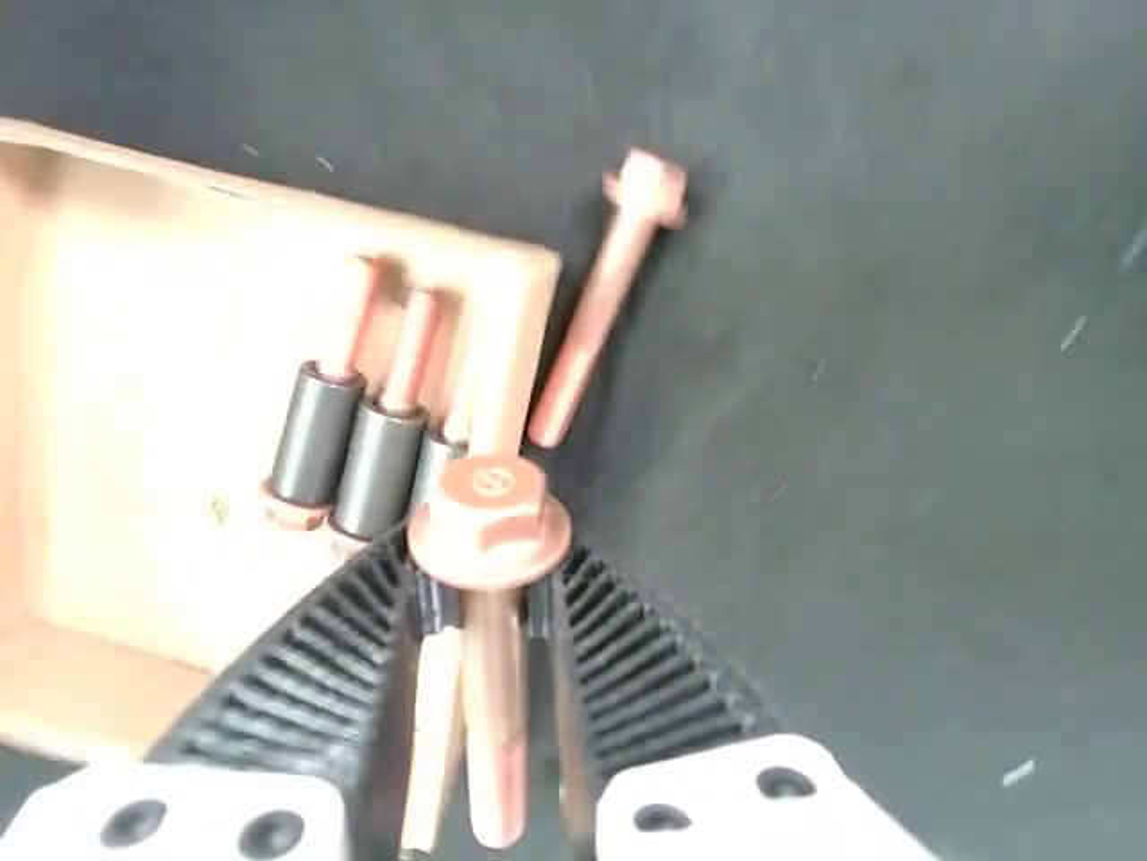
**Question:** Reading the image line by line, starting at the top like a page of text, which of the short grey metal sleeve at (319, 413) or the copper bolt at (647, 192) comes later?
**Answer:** the short grey metal sleeve

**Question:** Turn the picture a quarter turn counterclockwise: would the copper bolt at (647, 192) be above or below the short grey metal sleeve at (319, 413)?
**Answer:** above

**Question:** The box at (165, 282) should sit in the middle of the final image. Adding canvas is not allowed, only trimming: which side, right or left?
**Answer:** right

